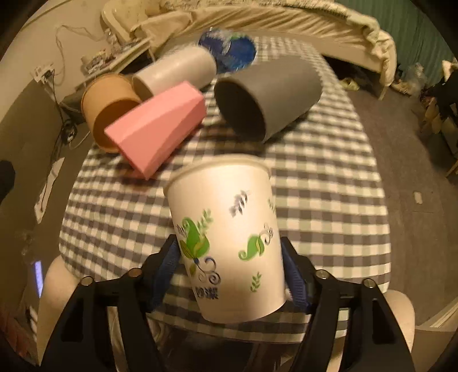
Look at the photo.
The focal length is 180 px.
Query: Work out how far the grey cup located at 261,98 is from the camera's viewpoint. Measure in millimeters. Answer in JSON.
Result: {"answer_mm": 116}
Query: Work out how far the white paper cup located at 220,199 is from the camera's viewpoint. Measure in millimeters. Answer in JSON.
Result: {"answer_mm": 80}
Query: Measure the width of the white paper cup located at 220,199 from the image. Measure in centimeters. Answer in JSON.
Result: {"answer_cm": 5.3}
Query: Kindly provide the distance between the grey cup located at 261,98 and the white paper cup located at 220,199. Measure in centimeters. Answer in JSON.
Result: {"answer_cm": 8.6}
